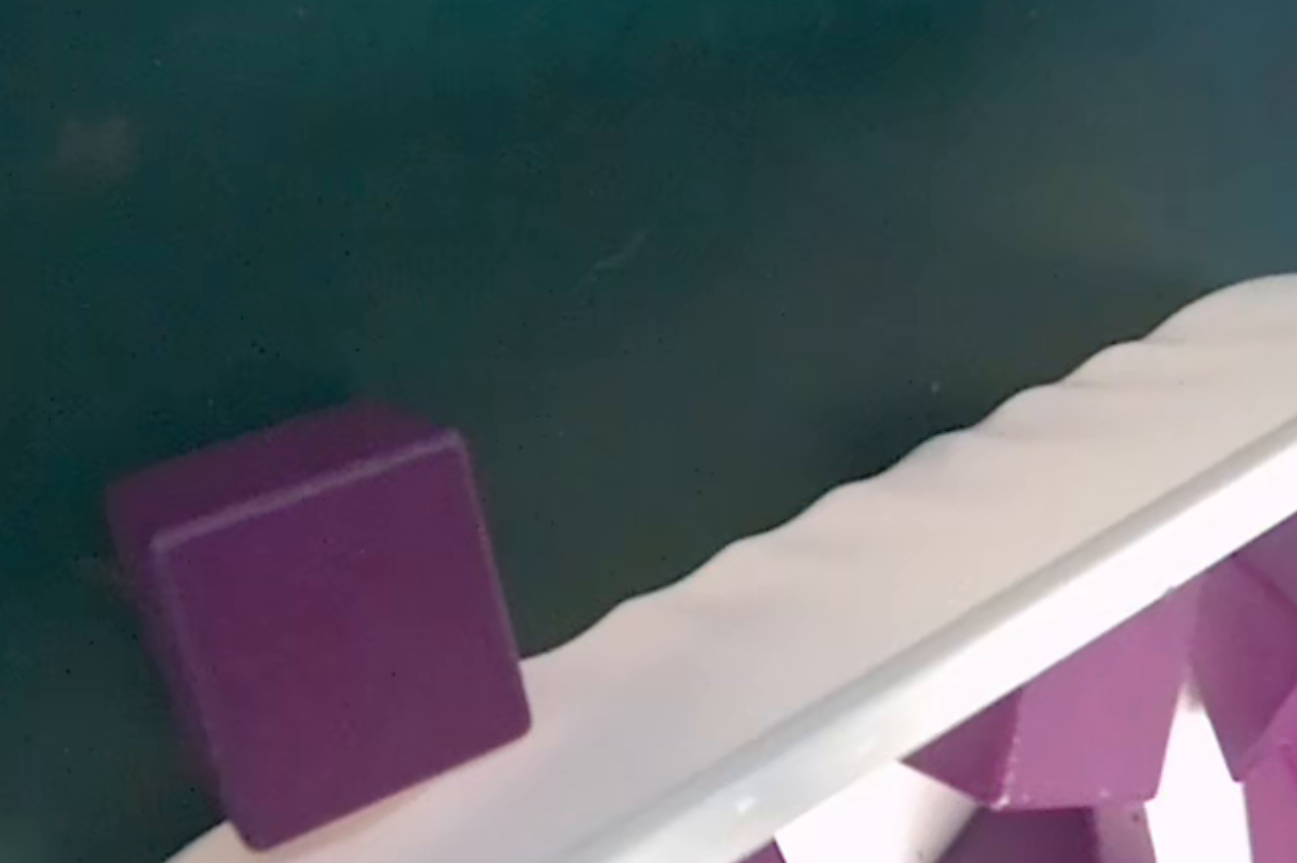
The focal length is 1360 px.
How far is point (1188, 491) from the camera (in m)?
0.115
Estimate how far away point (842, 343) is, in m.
0.171
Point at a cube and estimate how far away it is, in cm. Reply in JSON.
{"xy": [307, 543], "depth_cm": 11.6}
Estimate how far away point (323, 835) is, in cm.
12.4
